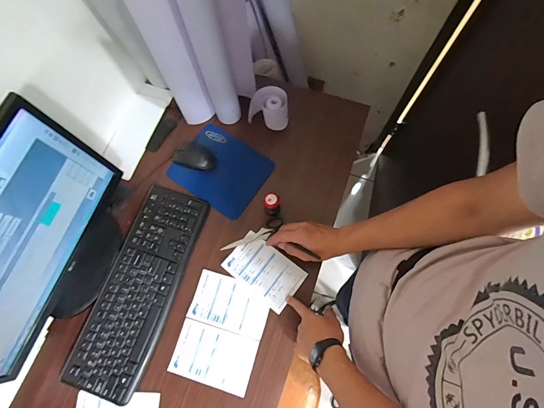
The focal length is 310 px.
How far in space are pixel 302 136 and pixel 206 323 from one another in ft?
1.65

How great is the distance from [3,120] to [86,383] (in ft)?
1.68

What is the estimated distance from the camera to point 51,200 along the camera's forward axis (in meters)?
0.54

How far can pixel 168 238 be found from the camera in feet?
2.28

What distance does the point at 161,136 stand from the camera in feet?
2.61

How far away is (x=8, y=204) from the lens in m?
0.47

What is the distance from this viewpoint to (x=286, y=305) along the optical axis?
66.2cm

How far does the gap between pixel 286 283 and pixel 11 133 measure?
54.2cm

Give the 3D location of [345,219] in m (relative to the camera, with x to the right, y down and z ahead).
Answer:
(0.356, 0.076, 1.488)

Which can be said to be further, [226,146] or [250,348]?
[226,146]

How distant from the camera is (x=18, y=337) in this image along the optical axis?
21.76 inches

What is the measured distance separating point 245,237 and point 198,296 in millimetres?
161

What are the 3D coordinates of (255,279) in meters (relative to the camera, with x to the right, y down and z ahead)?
(-0.037, 0.166, 0.677)

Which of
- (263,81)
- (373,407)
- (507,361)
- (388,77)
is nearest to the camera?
(507,361)

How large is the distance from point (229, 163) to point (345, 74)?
2.105ft

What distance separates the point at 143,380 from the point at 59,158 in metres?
0.46

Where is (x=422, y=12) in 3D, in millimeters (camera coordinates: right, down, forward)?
(407, -521, 837)

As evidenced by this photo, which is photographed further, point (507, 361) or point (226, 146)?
point (226, 146)

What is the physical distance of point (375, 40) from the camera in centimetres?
97.3

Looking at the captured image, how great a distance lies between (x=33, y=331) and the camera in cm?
57.9

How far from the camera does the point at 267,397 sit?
0.62 meters

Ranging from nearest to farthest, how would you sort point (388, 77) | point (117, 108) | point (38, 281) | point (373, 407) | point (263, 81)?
point (373, 407) < point (38, 281) < point (117, 108) < point (263, 81) < point (388, 77)

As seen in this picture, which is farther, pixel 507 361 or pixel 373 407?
pixel 373 407
